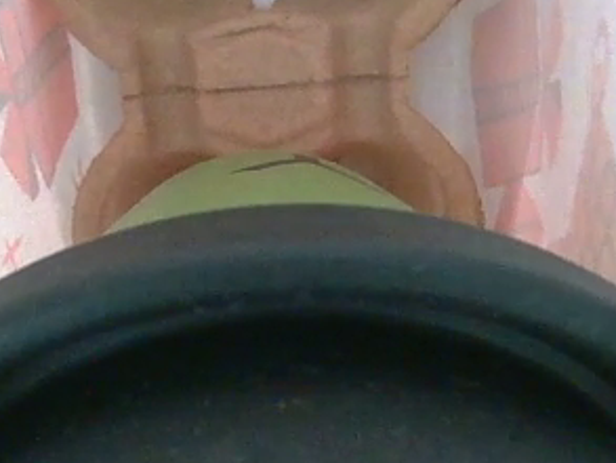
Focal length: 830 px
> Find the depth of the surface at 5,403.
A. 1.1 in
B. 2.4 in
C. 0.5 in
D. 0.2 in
B
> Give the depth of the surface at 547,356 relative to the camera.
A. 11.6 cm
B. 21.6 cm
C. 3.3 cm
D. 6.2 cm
D
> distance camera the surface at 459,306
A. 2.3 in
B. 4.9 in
A
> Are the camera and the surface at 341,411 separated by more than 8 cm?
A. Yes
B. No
B
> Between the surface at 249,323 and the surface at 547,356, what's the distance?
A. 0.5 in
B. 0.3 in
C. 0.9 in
C
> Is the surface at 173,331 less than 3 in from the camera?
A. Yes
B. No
A
